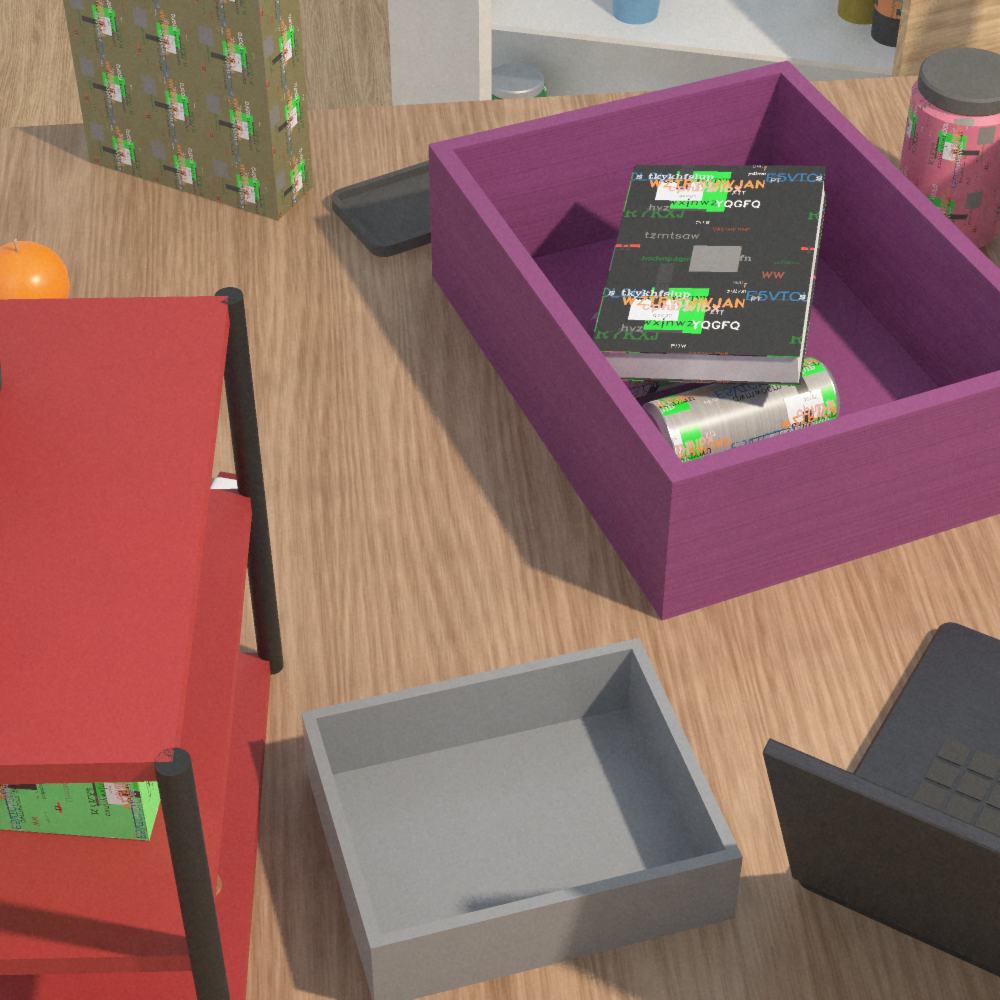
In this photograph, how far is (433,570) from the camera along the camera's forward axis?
1.326 meters

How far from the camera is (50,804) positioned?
96.4 centimetres

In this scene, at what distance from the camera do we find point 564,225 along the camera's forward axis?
1.565m

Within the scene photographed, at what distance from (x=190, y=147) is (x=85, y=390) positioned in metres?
0.643

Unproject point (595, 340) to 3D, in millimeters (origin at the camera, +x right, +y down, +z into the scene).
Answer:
(64, -107, 1357)

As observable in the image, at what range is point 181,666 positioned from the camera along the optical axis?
0.874m

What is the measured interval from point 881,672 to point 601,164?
0.487 metres

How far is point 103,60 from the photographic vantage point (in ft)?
5.232

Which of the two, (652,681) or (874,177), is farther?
(874,177)

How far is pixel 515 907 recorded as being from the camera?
106.3 cm

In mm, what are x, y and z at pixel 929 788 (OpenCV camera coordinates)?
(251, 168, 1176)

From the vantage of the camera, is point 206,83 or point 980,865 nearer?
point 980,865

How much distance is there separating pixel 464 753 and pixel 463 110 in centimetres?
71.8

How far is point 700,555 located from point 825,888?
239mm

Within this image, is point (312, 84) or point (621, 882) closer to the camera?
point (621, 882)

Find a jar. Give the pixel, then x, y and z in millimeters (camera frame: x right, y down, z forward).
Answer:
(957,139), at (342, -269, 1506)

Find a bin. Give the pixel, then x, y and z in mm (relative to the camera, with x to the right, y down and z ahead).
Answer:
(516, 820), at (10, 186, 1172)

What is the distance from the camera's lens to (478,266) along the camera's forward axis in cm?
144.8

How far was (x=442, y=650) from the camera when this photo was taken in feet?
4.180
